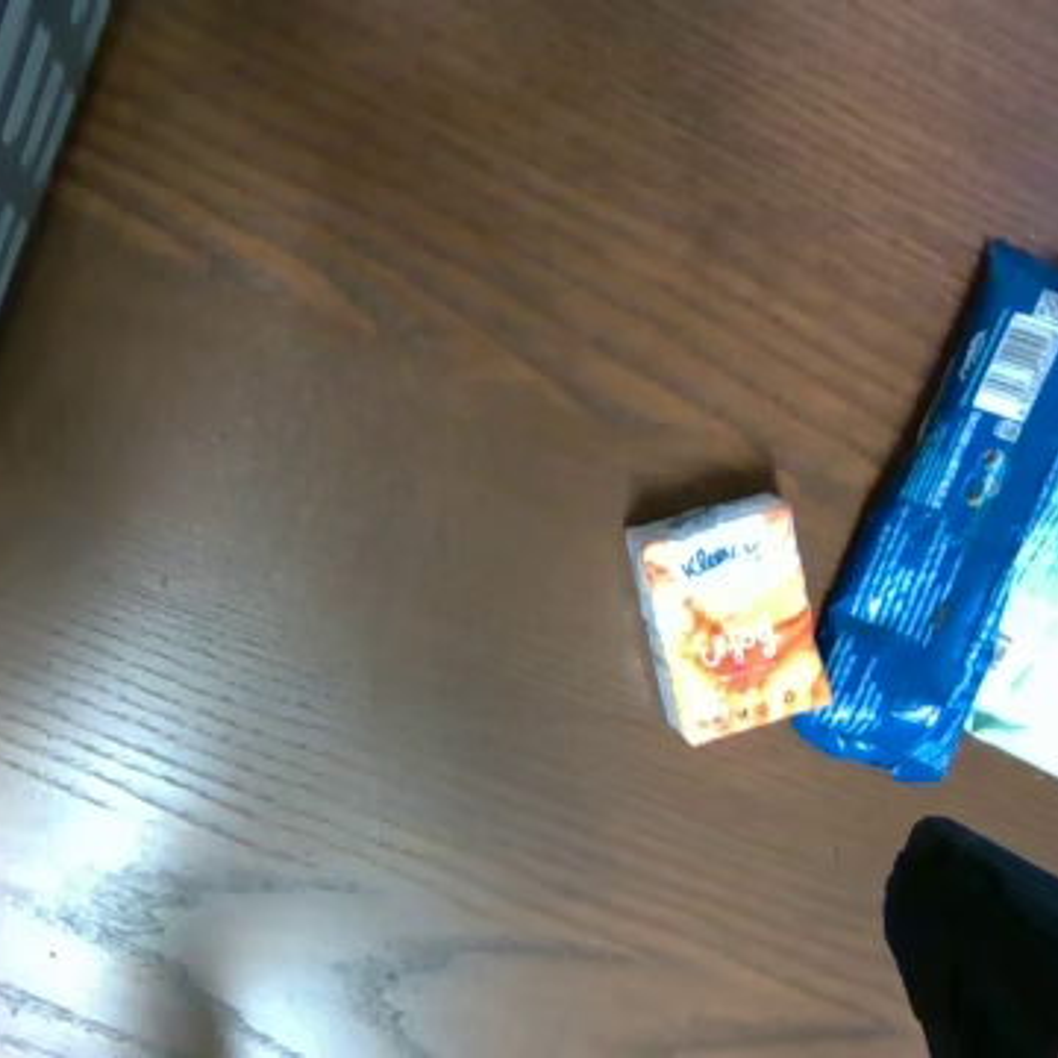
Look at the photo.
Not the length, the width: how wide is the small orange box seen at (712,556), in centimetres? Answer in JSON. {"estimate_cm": 5.4}
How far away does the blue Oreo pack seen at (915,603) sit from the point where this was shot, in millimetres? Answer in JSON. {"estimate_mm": 329}
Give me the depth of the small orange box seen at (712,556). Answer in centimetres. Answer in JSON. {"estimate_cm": 31.1}
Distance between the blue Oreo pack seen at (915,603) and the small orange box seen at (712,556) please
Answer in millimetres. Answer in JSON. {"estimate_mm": 80}
